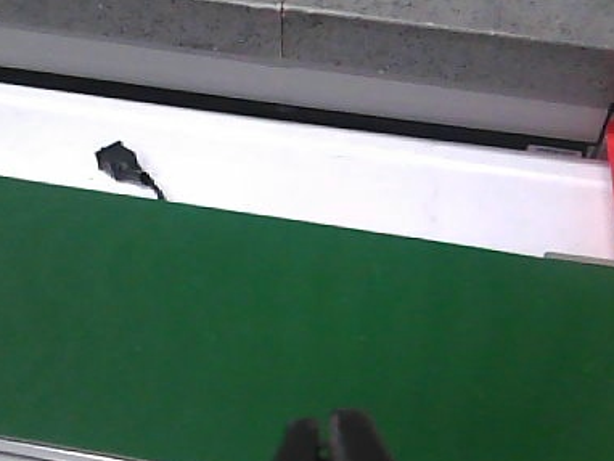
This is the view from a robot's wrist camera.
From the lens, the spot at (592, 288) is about 37.9 cm away.
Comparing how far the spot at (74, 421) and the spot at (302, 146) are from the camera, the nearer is the spot at (74, 421).
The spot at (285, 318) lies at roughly 36.3 cm from the camera.
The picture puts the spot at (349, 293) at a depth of 37.5 cm.
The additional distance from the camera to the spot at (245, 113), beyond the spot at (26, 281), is 21.7 cm.
